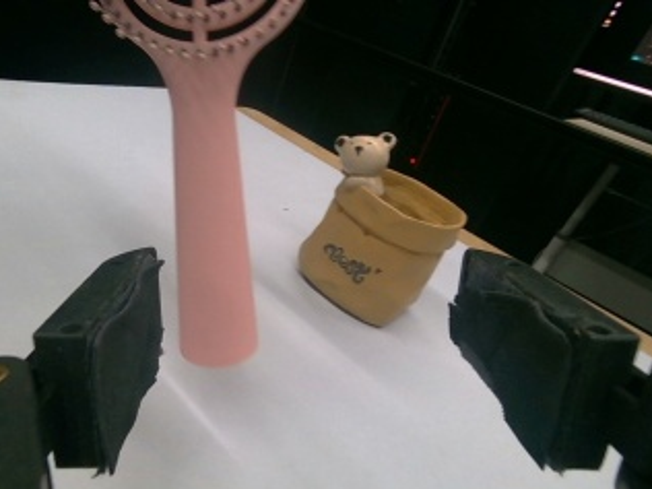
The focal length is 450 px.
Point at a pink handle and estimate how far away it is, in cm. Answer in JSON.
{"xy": [213, 225], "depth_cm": 15.9}
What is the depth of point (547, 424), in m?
0.072
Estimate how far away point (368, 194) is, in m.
0.255
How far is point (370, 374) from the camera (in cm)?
24.4
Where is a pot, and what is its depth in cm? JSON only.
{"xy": [374, 256], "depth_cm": 26.0}
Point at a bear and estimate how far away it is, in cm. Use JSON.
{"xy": [364, 157], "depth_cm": 25.2}
